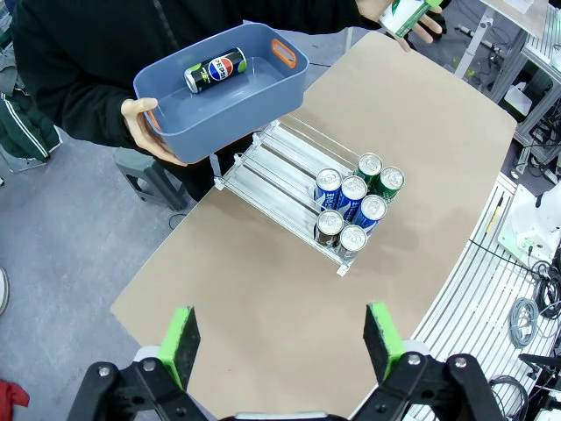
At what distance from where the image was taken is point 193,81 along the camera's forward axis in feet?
1.76

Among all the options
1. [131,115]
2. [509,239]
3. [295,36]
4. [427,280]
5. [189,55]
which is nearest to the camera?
[131,115]

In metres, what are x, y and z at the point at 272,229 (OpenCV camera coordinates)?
(-0.024, 0.040, 0.733)

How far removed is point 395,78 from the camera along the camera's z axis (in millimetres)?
869

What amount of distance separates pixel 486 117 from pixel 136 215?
1790 mm

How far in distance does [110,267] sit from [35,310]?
69.5 centimetres

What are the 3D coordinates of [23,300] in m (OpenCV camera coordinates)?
(-1.755, 0.598, 1.550)

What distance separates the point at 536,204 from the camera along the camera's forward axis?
71.1cm

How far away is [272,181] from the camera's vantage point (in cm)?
76.8

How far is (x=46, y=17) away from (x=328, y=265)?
0.77 metres

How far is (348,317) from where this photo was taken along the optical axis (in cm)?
65.8

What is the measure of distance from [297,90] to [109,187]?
67.06 inches

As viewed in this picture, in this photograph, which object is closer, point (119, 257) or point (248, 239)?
point (248, 239)

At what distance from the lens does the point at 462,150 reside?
778mm

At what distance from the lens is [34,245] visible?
5.527ft

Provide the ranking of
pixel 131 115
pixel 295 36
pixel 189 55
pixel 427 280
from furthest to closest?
pixel 295 36, pixel 427 280, pixel 189 55, pixel 131 115

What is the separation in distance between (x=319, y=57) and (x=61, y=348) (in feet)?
8.51

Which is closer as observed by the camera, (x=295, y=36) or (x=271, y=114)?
(x=271, y=114)

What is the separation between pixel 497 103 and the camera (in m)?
1.60

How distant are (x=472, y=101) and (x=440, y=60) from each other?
1585 millimetres

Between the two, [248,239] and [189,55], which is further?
[248,239]

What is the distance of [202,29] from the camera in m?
0.58

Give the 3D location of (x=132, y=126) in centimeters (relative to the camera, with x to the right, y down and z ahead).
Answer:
(-26.1, -14.9, 49.4)
